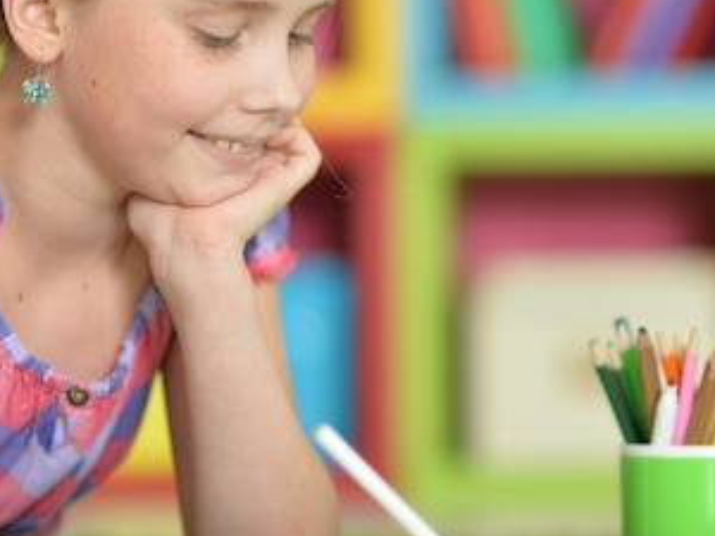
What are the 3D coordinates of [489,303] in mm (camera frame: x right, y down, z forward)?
(157, 43, 2541)

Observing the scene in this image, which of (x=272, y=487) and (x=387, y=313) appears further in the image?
(x=387, y=313)

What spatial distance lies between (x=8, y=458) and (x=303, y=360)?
4.55ft

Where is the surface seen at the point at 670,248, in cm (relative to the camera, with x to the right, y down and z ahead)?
(41, -2, 281)

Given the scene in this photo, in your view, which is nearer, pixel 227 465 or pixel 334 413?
pixel 227 465

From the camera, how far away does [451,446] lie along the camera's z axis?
8.69ft

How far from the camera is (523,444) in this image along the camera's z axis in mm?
2545

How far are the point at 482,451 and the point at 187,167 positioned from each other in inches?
57.3

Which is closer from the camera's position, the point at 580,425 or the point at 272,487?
the point at 272,487

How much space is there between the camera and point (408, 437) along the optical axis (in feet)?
8.30

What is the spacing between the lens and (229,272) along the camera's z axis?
119 cm

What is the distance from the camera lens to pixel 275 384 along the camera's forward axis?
123cm

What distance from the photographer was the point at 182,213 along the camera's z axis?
1195 mm

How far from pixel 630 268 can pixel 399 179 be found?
0.30m

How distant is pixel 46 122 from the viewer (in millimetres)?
1172

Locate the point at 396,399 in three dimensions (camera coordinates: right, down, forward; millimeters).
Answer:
(47, 155, 2544)

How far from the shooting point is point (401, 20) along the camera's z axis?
2.57m

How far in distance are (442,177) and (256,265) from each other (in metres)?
1.29

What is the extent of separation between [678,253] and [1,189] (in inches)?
67.9

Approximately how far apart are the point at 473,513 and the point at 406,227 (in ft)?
1.14

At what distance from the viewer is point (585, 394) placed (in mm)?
2533
